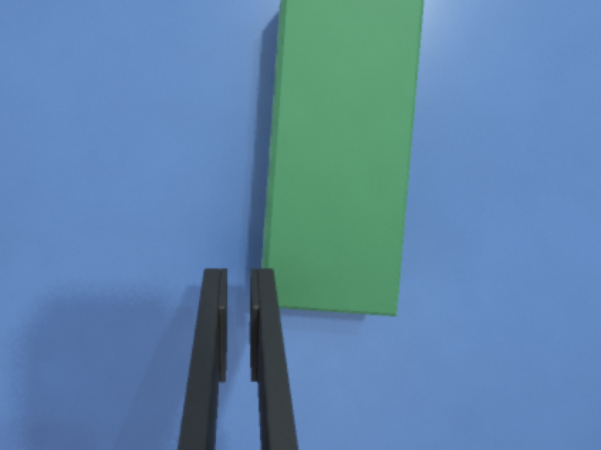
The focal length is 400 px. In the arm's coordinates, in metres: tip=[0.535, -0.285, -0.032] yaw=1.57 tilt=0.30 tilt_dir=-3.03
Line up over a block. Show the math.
Block: at (341, 148)
Where the gripper would land: (241, 274)
Gap right in the image ≈ 0.031 m
Gap up in the image ≈ 0.044 m
Image right, in the arm's axes = (cos(yaw), sin(yaw)) = (cos(1.57), sin(1.57)) = (0.001, 1.000)
Image up, in the arm's axes = (-sin(yaw), cos(yaw)) = (-1.000, 0.001)
Move = gap right × image right + gap up × image up = 0.031 × (0.001, 1.000) + 0.044 × (-1.000, 0.001) = (-0.044, 0.031) m
Target = tip + move = (0.535, -0.285) + (-0.044, 0.031) = (0.491, -0.254) m
Length of the move = √((-0.044)² + 0.031²) = 0.054 m
Already lined up (within 0.02 m)? 0.054 ≥ 0.02, so no
